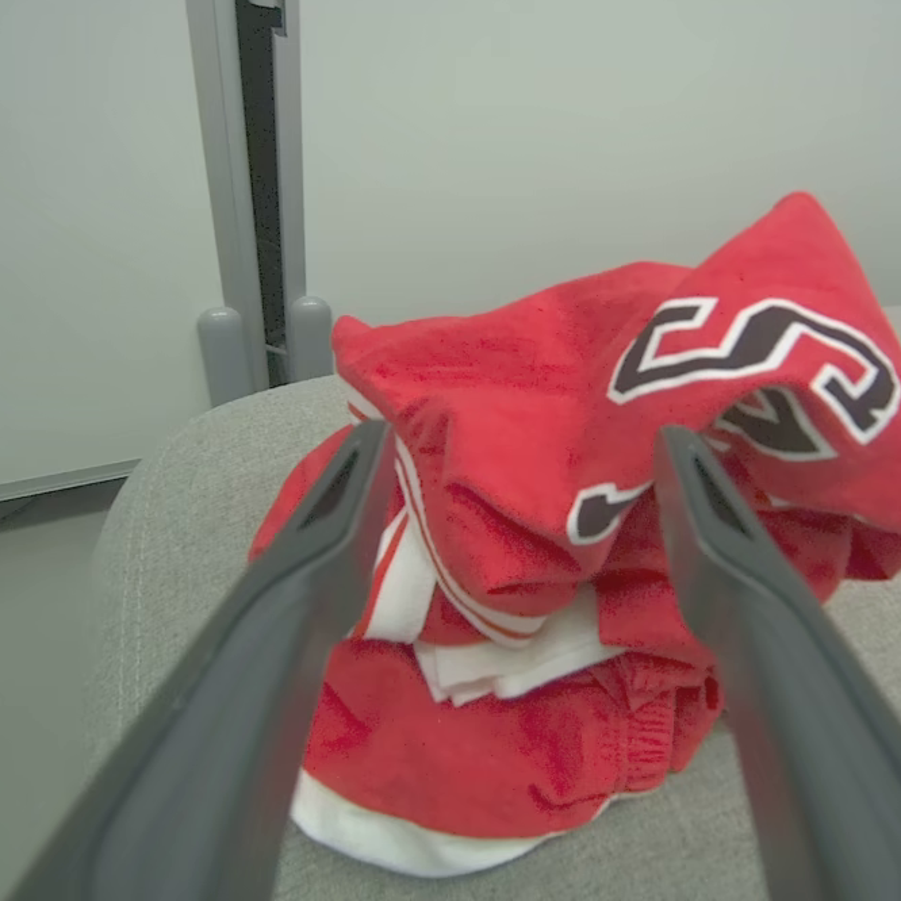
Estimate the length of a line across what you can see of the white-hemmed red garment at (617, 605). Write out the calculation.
Actual size ~ 14.4 cm
Endpoints: (533, 294), (665, 778)
Apparent size = sqrt((665 - 533)**2 + (778 - 294)**2) = 502 px
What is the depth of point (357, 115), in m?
0.538
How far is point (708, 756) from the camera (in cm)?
20.9
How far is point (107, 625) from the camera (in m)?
0.260
